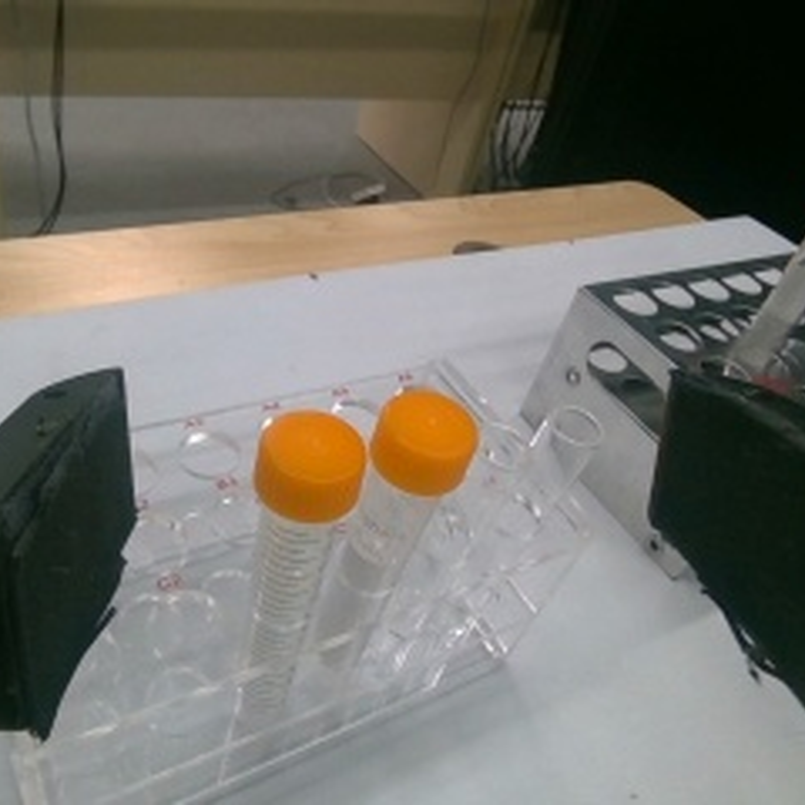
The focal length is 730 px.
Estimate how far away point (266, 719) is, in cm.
19.3
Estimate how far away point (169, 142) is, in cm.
213.2
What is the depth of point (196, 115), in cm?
230.5
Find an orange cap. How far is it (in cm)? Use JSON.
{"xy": [310, 461], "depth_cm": 13.5}
